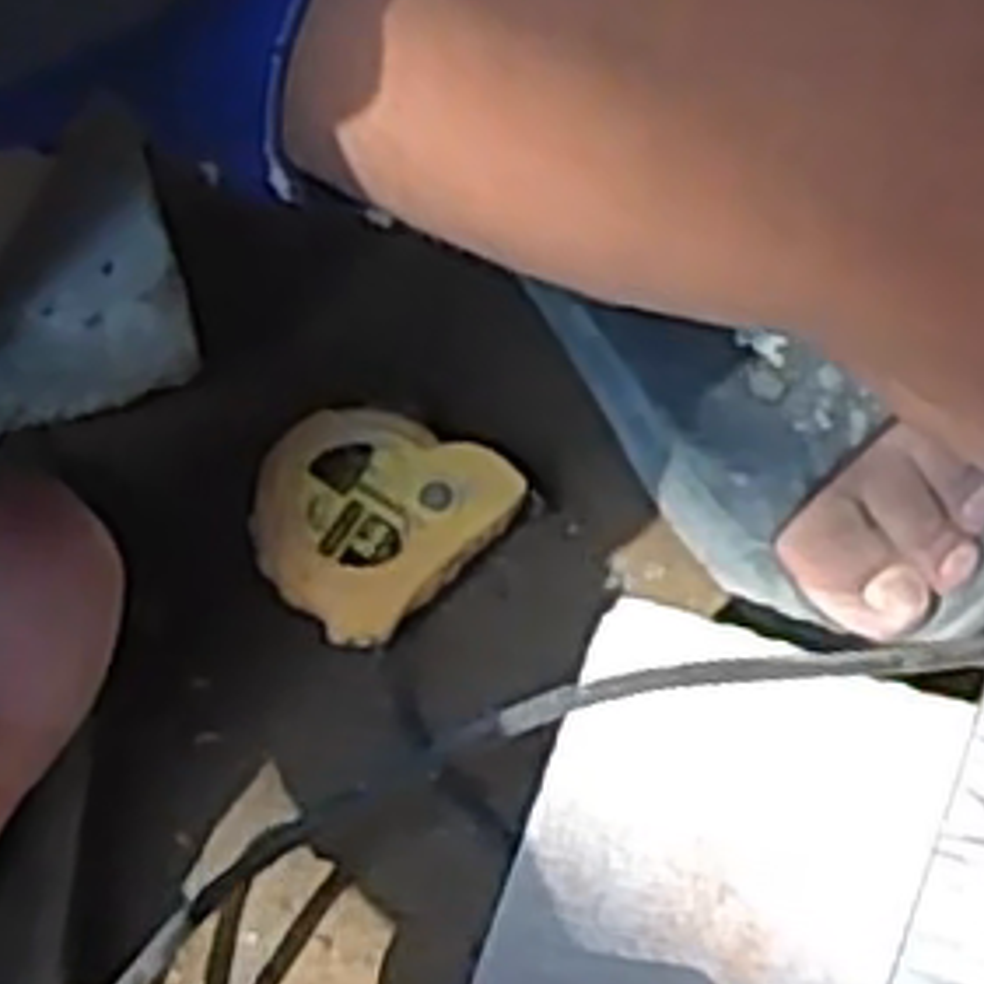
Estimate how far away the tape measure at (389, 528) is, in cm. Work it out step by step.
Edges: (300, 619), (482, 444)
Real size ≈ 7.7 cm
Apparent size = √((482 − 300)² + (619 − 444)²) = 252 px
Focal length ≈ 2030 px
Distance from the camera = focal length × real size / apparent size = 2030 × 7.7 / 252 = 62.0 cm
